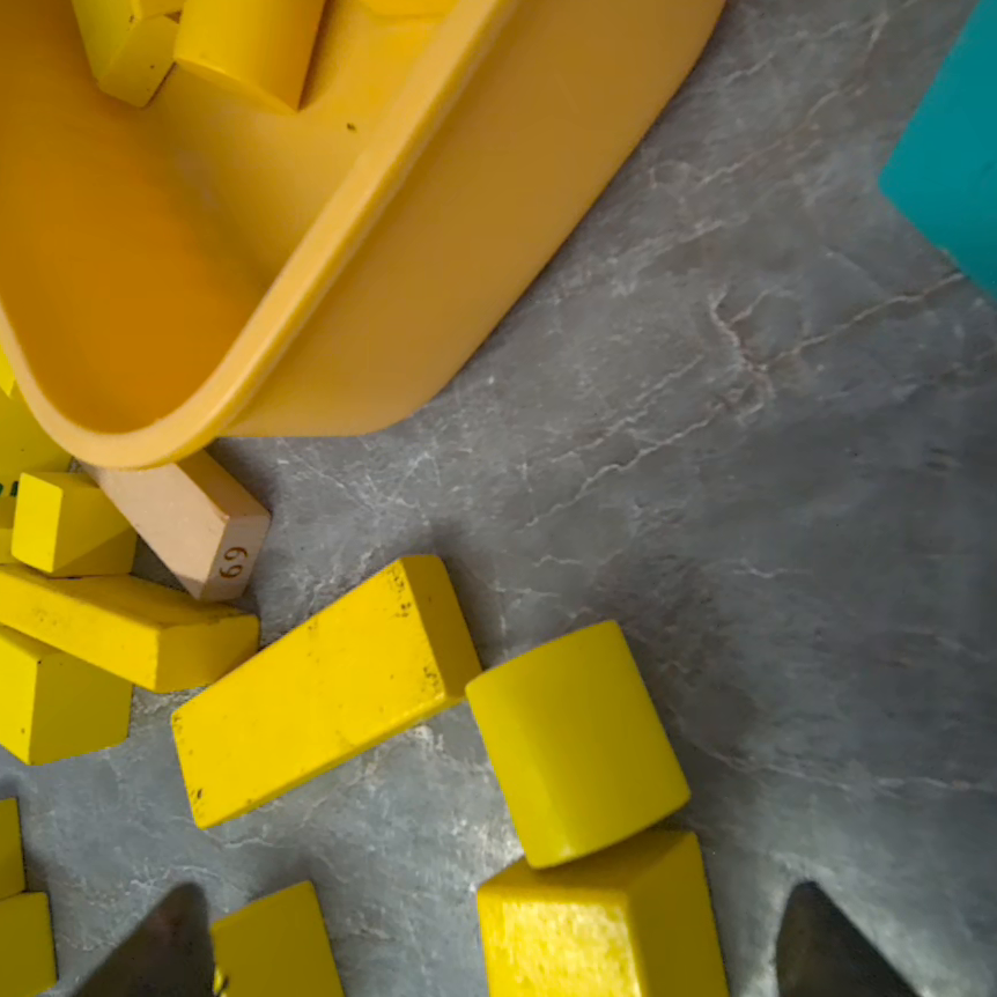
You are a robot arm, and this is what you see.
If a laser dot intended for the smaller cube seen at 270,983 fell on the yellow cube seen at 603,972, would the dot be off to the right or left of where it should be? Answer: right
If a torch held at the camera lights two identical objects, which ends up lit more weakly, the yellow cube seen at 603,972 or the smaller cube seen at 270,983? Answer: the smaller cube
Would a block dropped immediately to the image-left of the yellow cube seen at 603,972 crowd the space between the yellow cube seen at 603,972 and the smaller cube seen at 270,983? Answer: yes
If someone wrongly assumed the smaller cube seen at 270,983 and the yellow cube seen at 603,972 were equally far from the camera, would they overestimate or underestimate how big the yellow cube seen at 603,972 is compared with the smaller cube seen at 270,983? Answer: overestimate
